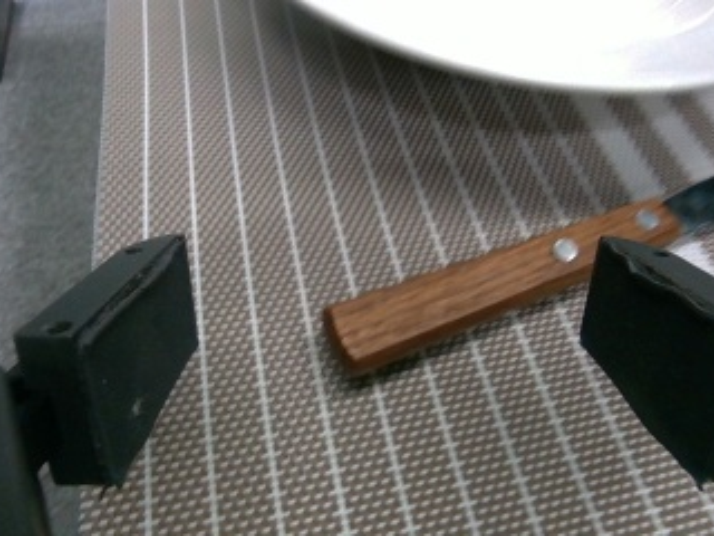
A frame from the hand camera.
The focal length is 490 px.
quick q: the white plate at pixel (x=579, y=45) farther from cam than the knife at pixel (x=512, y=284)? Yes.
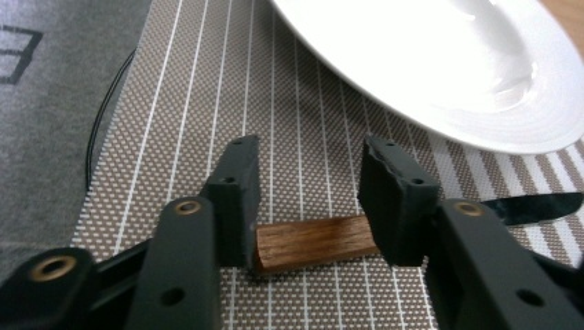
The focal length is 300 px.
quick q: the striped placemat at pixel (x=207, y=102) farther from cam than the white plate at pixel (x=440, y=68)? No.
